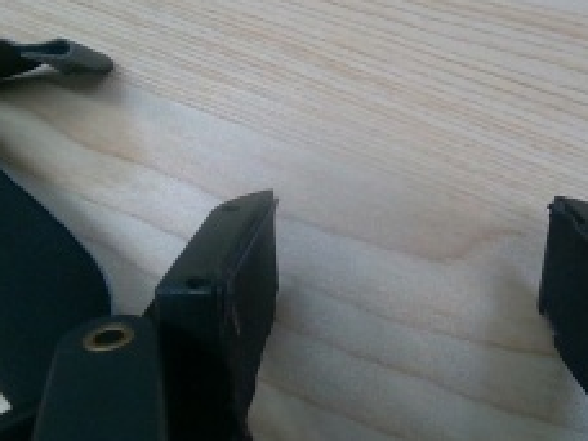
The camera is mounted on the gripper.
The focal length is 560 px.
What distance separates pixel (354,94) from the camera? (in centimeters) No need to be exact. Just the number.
14

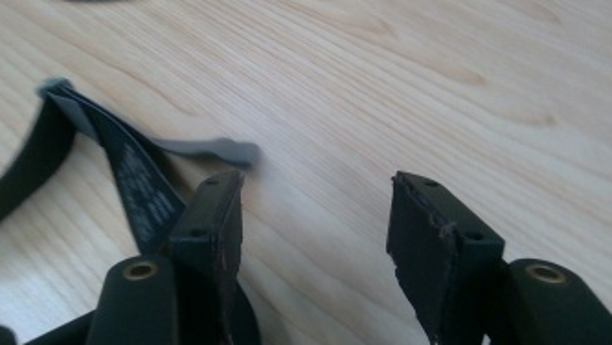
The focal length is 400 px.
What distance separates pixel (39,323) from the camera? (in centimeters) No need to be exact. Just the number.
13

